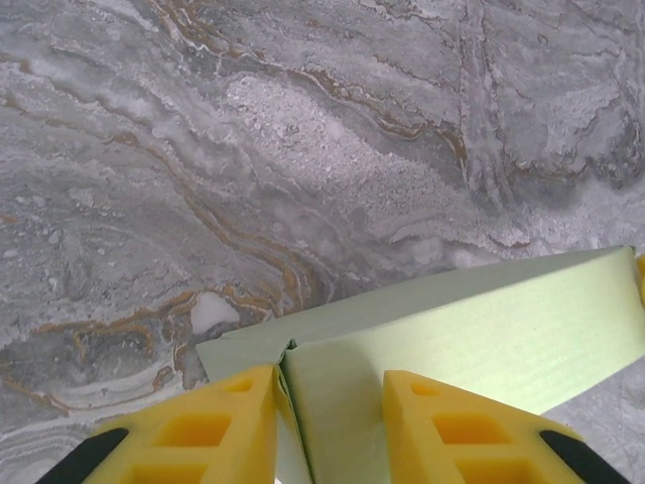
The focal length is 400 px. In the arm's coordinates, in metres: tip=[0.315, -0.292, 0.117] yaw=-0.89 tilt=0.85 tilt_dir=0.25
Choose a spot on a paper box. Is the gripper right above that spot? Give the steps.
Paper box: pixel (522, 333)
Going straight down, the gripper lands at: (332, 391)
Gap right in the image ≈ 0.061 m
Gap up in the image ≈ 0.015 m
Image right, in the arm's axes = (cos(yaw), sin(yaw)) = (cos(-0.89), sin(-0.89)) = (0.629, -0.777)
Image up, in the arm's axes = (-sin(yaw), cos(yaw)) = (0.777, 0.629)
Move = gap right × image right + gap up × image up = 0.061 × (0.629, -0.777) + 0.015 × (0.777, 0.629) = (0.050, -0.038) m
New position = tip + move = (0.315, -0.292) + (0.050, -0.038) = (0.365, -0.330) m
Distance to move = √(0.050² + (-0.038)²) = 0.063 m
Lined up (within 0.02 m)? 0.063 ≥ 0.02, so no
